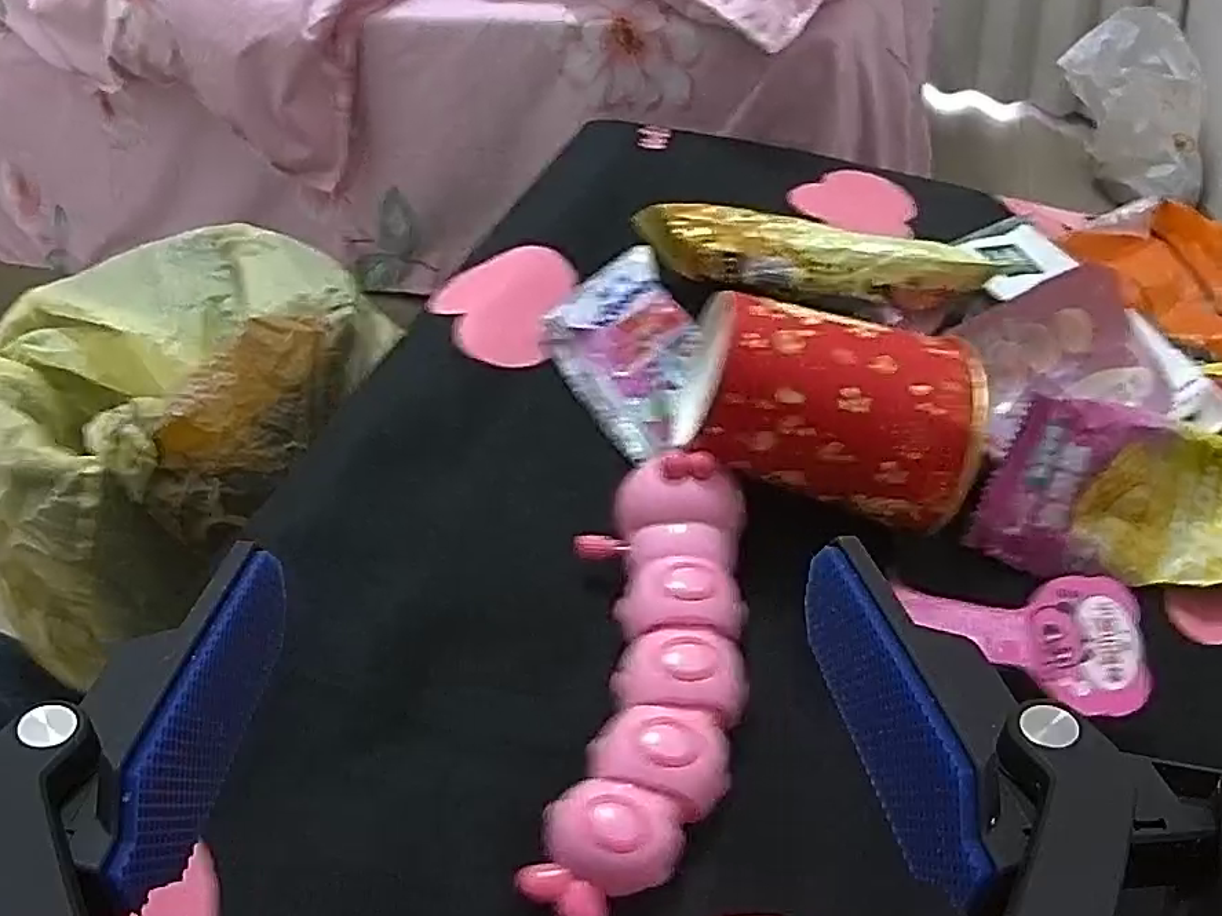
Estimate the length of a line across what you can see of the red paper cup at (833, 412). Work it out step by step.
Real size: about 5.5 cm
Opposite edges: (816, 497), (854, 319)
Size in pixels = sqrt((854 - 816)^2 + (497 - 319)^2) = 182 px
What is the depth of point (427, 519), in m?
0.27
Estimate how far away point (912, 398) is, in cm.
23.3
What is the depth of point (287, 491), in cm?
28.4
